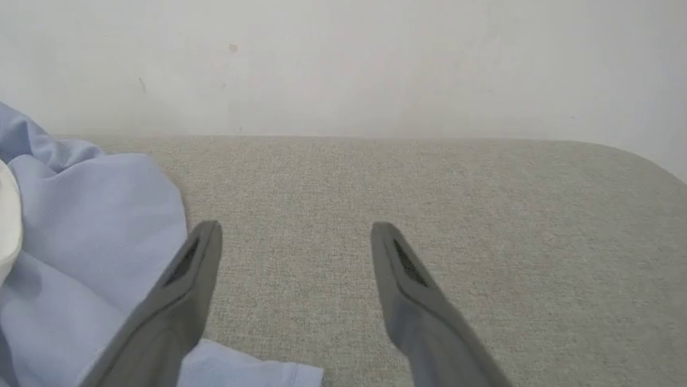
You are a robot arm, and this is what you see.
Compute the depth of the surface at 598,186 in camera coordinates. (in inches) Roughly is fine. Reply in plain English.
Looking through the camera, the surface at 598,186 is about 13 in away.
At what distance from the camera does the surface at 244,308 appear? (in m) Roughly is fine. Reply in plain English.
From the viewpoint of this photo, the surface at 244,308 is 0.21 m away.
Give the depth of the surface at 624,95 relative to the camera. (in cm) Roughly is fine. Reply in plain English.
In this image, the depth of the surface at 624,95 is roughly 50 cm.
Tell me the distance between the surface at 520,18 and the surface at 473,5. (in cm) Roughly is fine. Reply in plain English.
Measured point to point, the surface at 520,18 and the surface at 473,5 are 6 cm apart.
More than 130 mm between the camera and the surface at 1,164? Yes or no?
yes
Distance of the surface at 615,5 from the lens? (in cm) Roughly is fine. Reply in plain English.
The surface at 615,5 is at a depth of 43 cm.
